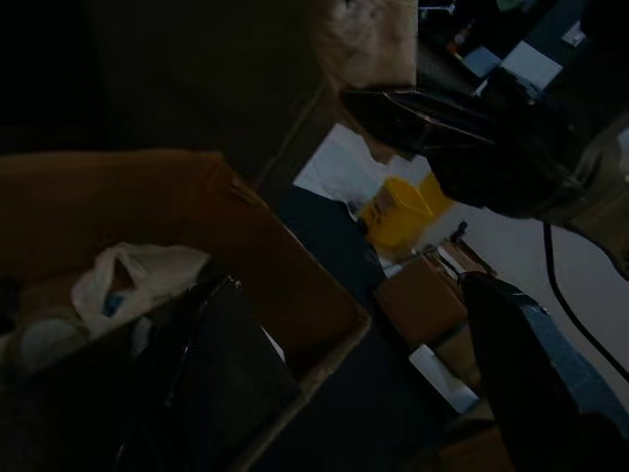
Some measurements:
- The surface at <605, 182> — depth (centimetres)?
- 17.9 cm
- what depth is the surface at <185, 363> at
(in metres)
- 0.075 m
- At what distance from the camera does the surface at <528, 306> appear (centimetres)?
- 8.3 cm
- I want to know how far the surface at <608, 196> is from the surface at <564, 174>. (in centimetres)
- 4.1 cm
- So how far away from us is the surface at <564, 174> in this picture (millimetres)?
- 166 mm
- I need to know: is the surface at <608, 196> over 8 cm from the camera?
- yes
